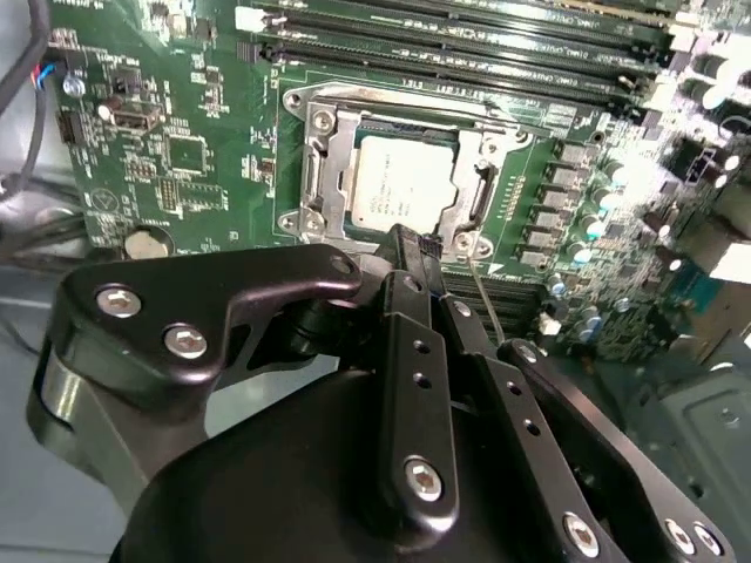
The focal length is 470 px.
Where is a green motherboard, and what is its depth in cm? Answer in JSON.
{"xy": [207, 110], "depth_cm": 18.8}
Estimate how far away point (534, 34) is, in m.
0.17
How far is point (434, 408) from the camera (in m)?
0.08
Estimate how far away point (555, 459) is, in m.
0.08
